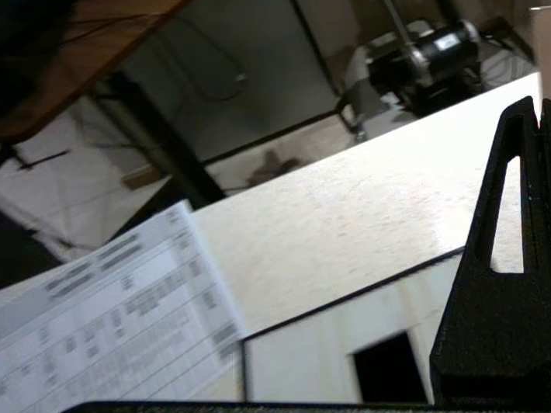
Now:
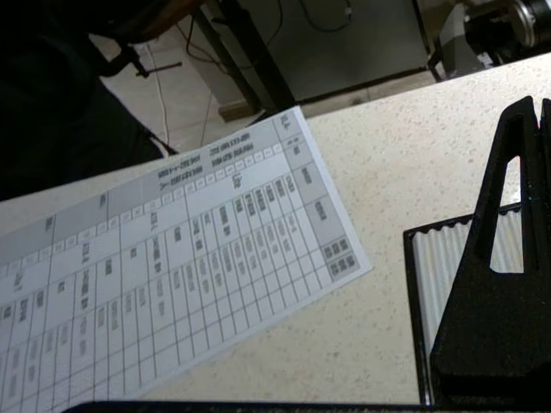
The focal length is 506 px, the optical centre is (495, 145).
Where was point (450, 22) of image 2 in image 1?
[353, 65]
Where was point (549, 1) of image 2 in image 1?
[439, 43]
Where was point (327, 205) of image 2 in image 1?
[214, 294]
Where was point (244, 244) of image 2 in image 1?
[138, 344]
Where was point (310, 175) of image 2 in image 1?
[198, 267]
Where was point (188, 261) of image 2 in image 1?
[83, 369]
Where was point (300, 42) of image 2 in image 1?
[202, 101]
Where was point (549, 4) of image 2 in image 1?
[440, 45]
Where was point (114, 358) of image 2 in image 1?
out of view
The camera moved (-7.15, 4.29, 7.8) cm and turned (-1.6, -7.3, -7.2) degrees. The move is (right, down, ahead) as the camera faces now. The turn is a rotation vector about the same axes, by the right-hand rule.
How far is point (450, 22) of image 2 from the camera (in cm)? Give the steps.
Match in image 1: (353, 65)
Lens distortion: small
With the camera's turn undone = (353, 65) rotated by (1.6, 7.3, 7.2) degrees = (431, 40)
Shift in x = 431 - 450 = -19 px
Pixels from centre = 431 - 495 = -64 px
Depth = (focal length * move right - pixels from centre * move ahead) / shift = (506 * (-7.15) - (-64) * 7.8) / (-19) = (-3617.9 - (-499.2)) / (-19) = -3118.7 / (-19) = 164.1 cm
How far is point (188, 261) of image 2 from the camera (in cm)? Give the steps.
Match in image 1: (83, 369)
Lens distortion: too large to triangulate
Depth ~ 37.3 cm
